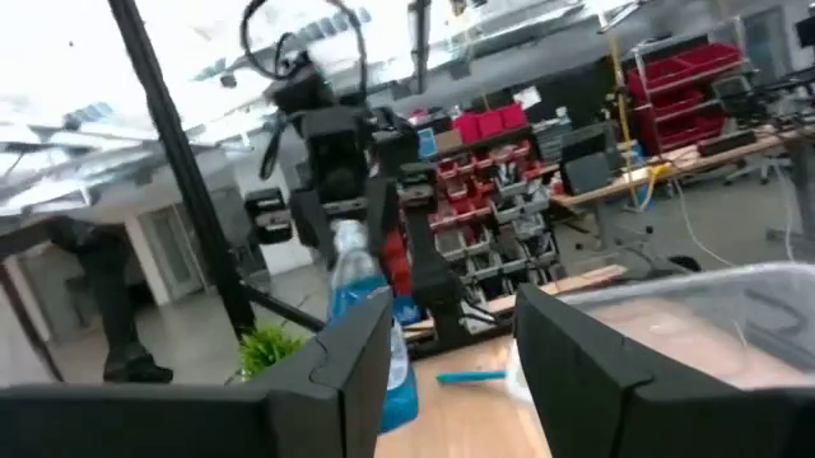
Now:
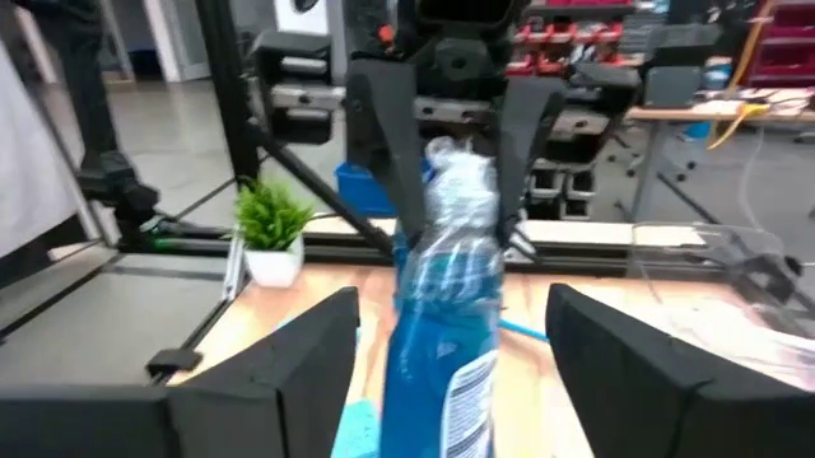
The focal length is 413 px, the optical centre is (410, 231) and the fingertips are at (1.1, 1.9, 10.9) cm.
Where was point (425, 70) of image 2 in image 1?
[326, 190]
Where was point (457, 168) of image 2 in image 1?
[342, 227]
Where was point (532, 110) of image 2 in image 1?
[380, 192]
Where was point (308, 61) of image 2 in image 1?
[271, 201]
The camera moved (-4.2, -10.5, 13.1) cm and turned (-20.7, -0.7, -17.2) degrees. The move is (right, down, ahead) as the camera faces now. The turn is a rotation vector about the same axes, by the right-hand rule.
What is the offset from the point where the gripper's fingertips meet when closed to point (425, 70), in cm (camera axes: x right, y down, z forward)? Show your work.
Same point in image 1: (326, 190)
Lens distortion: small
With the camera's turn undone = (326, 190) rotated by (20.7, 0.7, 17.2) degrees = (363, 2)
Disparity in y = 2 - 70 = -68 px
Pixels from centre = 2 - 231 = -229 px
Depth = (focal length * move down - pixels from centre * move ahead) / disparity = (413 * (-10.5) - (-229) * 13.1) / (-68) = (-4336.5 - (-2999.9)) / (-68) = -1336.6 / (-68) = 19.7 cm
Right of the camera = (x - centre x) * depth / focal length = (425 - 410) * 19.7 / 413 = 0.7 cm
Down from the camera = (y - centre y) * depth / focal length = (70 - 231) * 19.7 / 413 = -7.7 cm
From the fingertips = (right, down, depth) - fingertips = (0.7, -7.7, 19.7) - (1.1, 1.9, 10.9) = (-0.4, -9.6, 8.8) cm
Between the fingers? no
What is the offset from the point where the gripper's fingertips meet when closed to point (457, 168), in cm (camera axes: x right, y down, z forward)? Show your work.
Same point in image 1: (342, 227)
Lens distortion: small
With the camera's turn undone = (342, 227) rotated by (20.7, 0.7, 17.2) degrees = (370, 51)
Disparity in y = 51 - 168 = -117 px
Pixels from centre = 51 - 231 = -180 px
Depth = (focal length * move down - pixels from centre * move ahead) / disparity = (413 * (-10.5) - (-180) * 13.1) / (-117) = (-4336.5 - (-2358)) / (-117) = -1978.5 / (-117) = 16.9 cm
Right of the camera = (x - centre x) * depth / focal length = (457 - 410) * 16.9 / 413 = 1.9 cm
Down from the camera = (y - centre y) * depth / focal length = (168 - 231) * 16.9 / 413 = -2.6 cm
From the fingertips = (right, down, depth) - fingertips = (1.9, -2.6, 16.9) - (1.1, 1.9, 10.9) = (0.8, -4.5, 6.0) cm
Between the fingers? no
